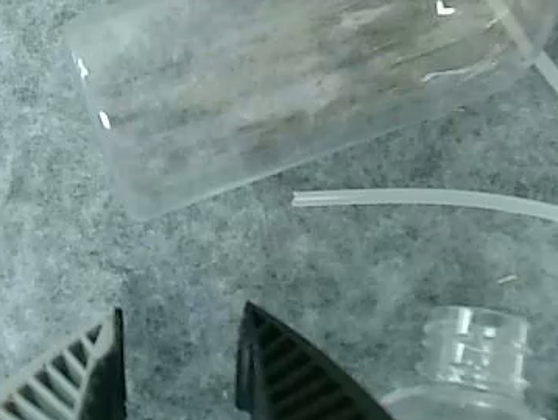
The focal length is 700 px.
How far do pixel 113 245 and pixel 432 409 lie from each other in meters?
0.082

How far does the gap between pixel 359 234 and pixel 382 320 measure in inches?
0.84

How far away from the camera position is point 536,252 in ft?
0.573

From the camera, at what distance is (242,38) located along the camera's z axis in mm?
170

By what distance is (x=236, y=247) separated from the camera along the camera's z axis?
171 millimetres

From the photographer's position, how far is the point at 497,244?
175mm

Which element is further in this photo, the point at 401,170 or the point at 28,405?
the point at 401,170

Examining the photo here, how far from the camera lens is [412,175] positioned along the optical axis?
178mm

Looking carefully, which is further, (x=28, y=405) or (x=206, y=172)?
(x=206, y=172)

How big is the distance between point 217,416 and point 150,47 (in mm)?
89

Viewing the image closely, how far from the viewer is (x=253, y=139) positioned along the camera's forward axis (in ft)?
0.556

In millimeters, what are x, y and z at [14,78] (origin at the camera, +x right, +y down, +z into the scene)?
(-68, -34, 177)

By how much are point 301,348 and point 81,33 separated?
9.5cm

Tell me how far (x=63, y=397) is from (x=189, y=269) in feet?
0.206

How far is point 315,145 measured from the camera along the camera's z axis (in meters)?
0.173

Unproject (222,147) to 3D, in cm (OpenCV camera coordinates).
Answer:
(-1.4, -1.5, 16.9)

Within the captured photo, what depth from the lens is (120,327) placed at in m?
0.135

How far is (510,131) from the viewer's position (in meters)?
0.182

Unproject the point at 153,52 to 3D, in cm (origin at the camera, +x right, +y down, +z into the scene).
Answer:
(-3.0, -3.8, 16.9)

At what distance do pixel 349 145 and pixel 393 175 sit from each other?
1.3 cm

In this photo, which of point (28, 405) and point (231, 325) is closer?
point (28, 405)
